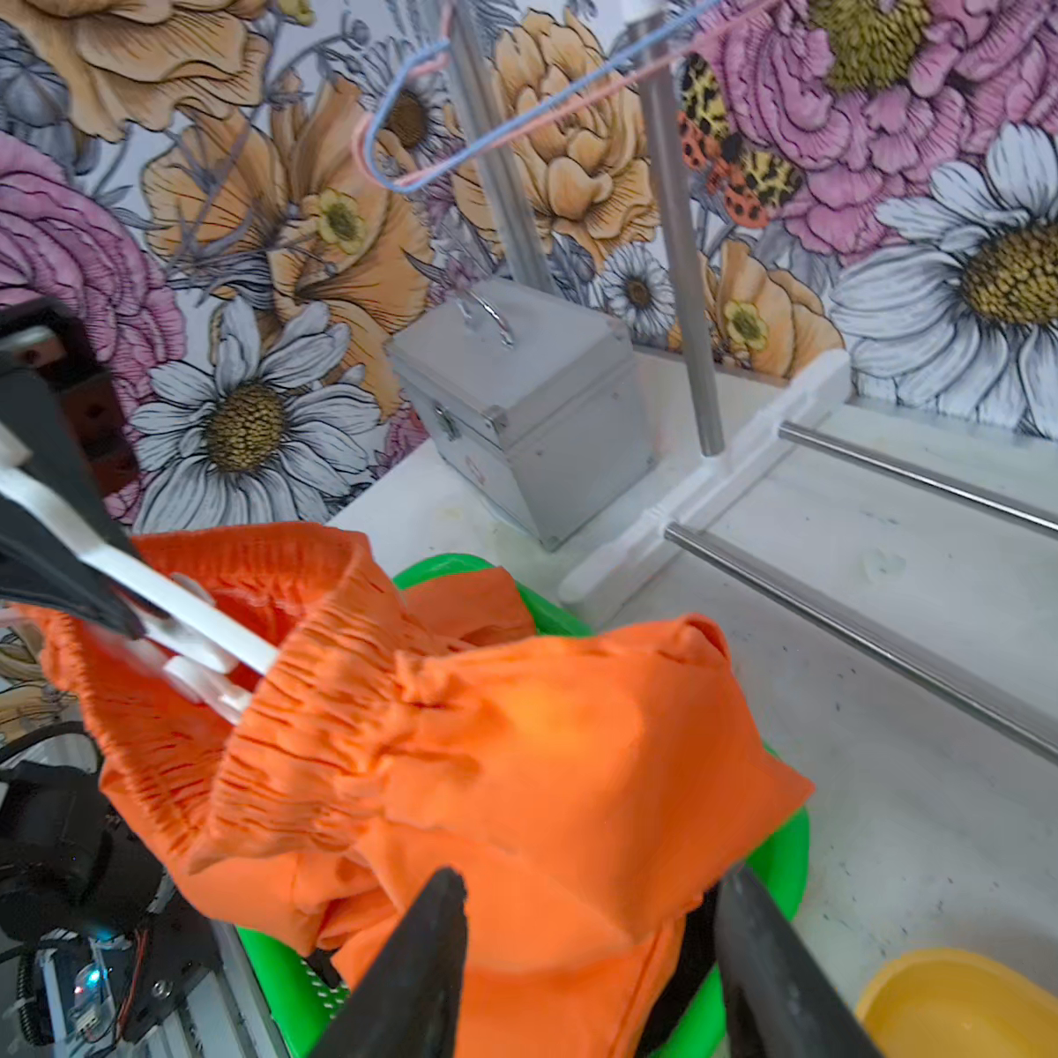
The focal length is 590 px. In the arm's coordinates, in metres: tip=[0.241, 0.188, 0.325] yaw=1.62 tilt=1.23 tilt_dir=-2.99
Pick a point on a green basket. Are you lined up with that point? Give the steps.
Green basket: pixel (301, 1001)
Where the gripper would land if lowered straight down: below the picture
Error right in the picture ≈ -0.229 m
Error up in the picture ≈ 0.026 m
Picture right, in the arm's axes = (cos(yaw), sin(yaw)) = (cos(1.62), sin(1.62)) = (-0.049, 0.999)
Picture up, in the arm's axes = (-sin(yaw), cos(yaw)) = (-0.999, -0.049)
Move = error right × picture right + error up × picture up = -0.229 × (-0.049, 0.999) + 0.026 × (-0.999, -0.049) = (-0.015, -0.230) m
Goal = tip + move = (0.241, 0.188) + (-0.015, -0.230) = (0.226, -0.042) m
Distance to move = √((-0.015)² + (-0.230)²) = 0.230 m
Lined up (within 0.02 m)? 0.230 ≥ 0.02, so no
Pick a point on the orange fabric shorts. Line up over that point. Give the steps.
Orange fabric shorts: pixel (566, 769)
Where the gripper would land if lowered straight down: below the picture
Error right in the picture ≈ -0.019 m
Error up in the picture ≈ 0.040 m
Picture right, in the arm's axes = (cos(yaw), sin(yaw)) = (cos(1.62), sin(1.62)) = (-0.049, 0.999)
Picture up, in the arm's axes = (-sin(yaw), cos(yaw)) = (-0.999, -0.049)
Move = error right × picture right + error up × picture up = -0.019 × (-0.049, 0.999) + 0.040 × (-0.999, -0.049) = (-0.039, -0.021) m
Goal = tip + move = (0.241, 0.188) + (-0.039, -0.021) = (0.202, 0.167) m
Distance to move = √((-0.039)² + (-0.021)²) = 0.044 m
Lined up before moving (within 0.02 m)? 0.044 ≥ 0.02, so no
